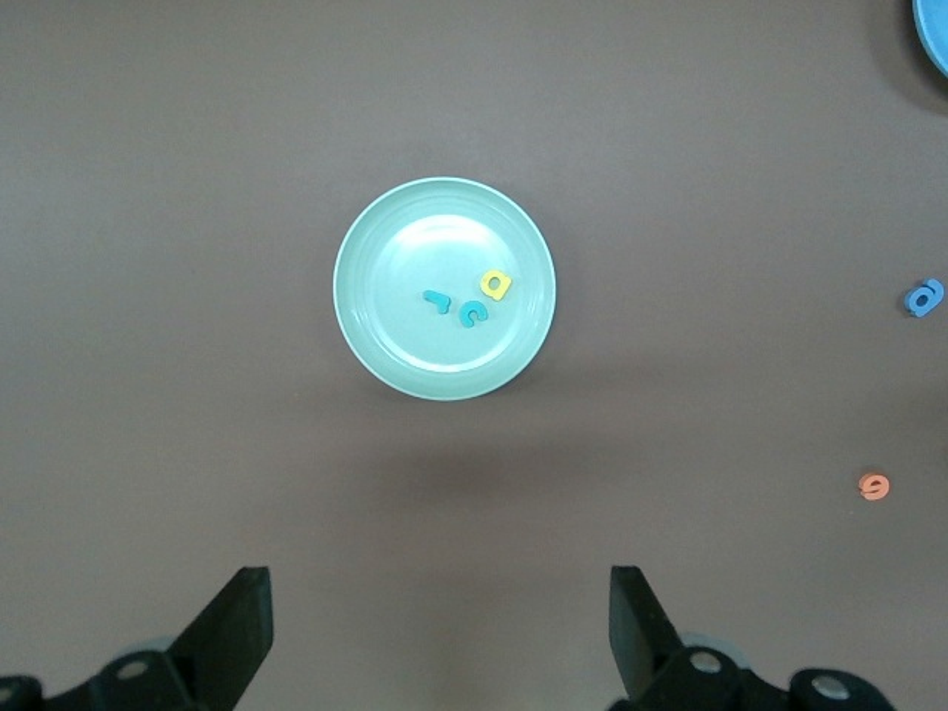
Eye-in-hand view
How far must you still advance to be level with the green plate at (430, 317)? ~14.8 in
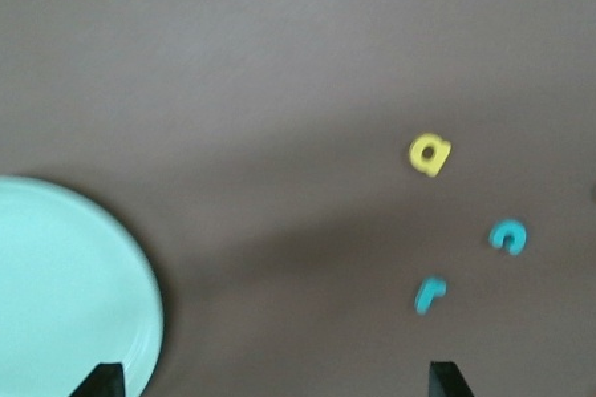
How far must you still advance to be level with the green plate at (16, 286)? ~7.6 in
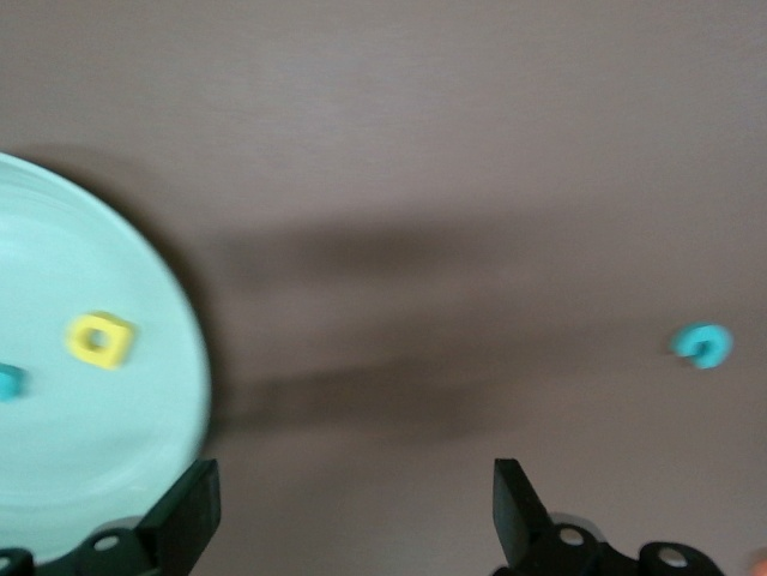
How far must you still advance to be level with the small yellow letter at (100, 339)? ~2.3 in
